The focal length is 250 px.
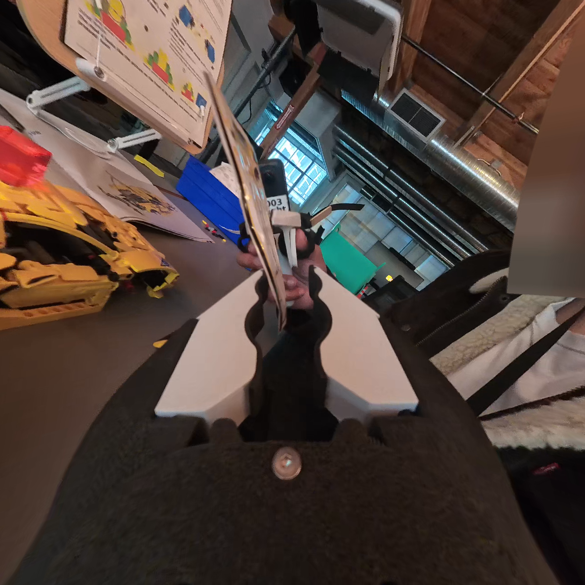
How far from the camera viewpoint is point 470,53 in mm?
2717

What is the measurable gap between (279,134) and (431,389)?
508.5 cm

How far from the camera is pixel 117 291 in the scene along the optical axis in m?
0.243

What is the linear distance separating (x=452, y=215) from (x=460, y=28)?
3.071 m

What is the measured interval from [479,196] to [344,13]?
11.817 feet

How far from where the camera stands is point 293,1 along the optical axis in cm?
66.8

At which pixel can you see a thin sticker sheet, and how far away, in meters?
(253, 202), 0.103 meters

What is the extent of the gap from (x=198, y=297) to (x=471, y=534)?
0.339 metres

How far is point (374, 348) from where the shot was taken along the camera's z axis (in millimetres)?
82

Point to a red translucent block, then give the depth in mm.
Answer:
(19, 164), 149 mm

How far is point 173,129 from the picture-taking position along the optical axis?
1.564 ft

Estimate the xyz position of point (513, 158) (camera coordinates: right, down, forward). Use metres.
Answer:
(3.089, -1.875, 3.430)

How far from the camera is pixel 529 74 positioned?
248.2 centimetres

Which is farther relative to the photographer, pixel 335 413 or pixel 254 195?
pixel 254 195

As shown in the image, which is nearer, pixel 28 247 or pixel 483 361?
pixel 28 247

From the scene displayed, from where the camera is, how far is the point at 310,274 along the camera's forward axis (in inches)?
5.41

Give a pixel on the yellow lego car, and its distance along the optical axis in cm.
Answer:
(63, 253), 18.7 cm

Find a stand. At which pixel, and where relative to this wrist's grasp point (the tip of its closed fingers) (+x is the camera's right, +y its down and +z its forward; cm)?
(51, 37), offset (-29.8, -30.2, 15.1)

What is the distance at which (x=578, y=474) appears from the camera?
156 millimetres

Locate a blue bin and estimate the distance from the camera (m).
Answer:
(209, 196), 0.676 m

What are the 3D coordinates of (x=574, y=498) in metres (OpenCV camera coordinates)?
(0.171, 0.125, 0.149)

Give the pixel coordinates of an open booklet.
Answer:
(136, 196)
